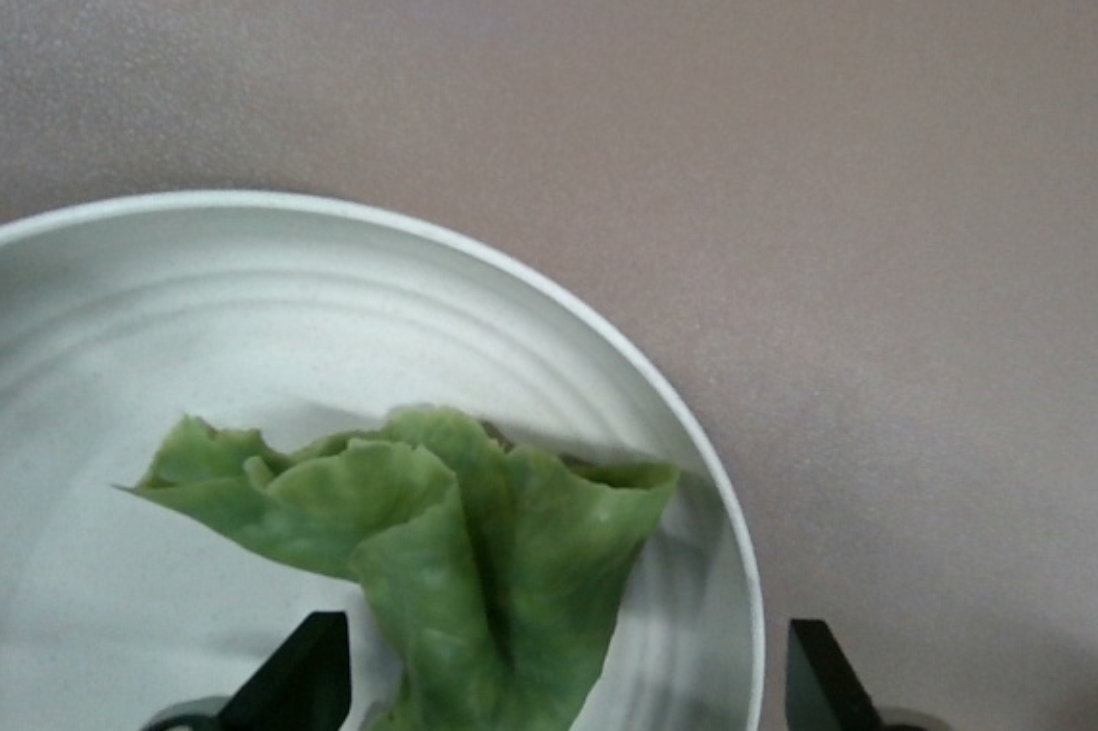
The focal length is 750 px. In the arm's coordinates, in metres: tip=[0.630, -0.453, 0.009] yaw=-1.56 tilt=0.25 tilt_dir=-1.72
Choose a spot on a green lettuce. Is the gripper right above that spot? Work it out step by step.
Green lettuce: pixel (488, 547)
Spot straight below the gripper: (569, 653)
Offset right in the image ≈ -0.018 m
Offset up in the image ≈ 0.030 m
Image right, in the arm's axes = (cos(yaw), sin(yaw)) = (cos(-1.56), sin(-1.56)) = (0.011, -1.000)
Image up, in the arm's axes = (-sin(yaw), cos(yaw)) = (1.000, 0.011)
Move = offset right × image right + offset up × image up = -0.018 × (0.011, -1.000) + 0.030 × (1.000, 0.011) = (0.030, 0.018) m
New position = tip + move = (0.630, -0.453) + (0.030, 0.018) = (0.660, -0.435) m
Distance to move = √(0.030² + 0.018²) = 0.035 m
Lined up (within 0.02 m)? 0.035 ≥ 0.02, so no
